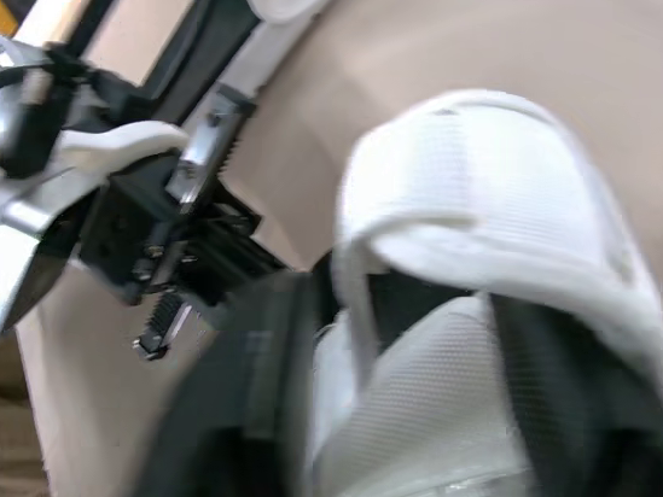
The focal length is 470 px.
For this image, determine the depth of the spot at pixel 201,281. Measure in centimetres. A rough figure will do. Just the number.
18
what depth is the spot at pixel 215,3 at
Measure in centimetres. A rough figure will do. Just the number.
24
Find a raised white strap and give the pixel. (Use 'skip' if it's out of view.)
496,198
